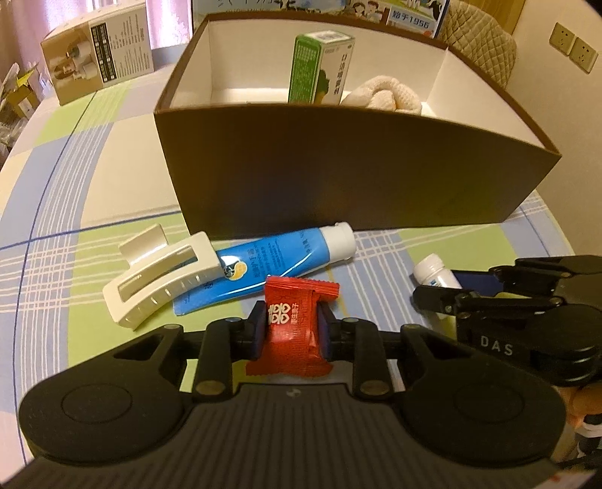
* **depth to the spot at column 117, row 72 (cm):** 33.0
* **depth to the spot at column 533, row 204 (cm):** 30.0
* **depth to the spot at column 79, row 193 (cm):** 22.9
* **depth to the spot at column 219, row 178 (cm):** 16.3
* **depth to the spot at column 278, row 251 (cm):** 20.4
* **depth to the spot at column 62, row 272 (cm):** 18.4
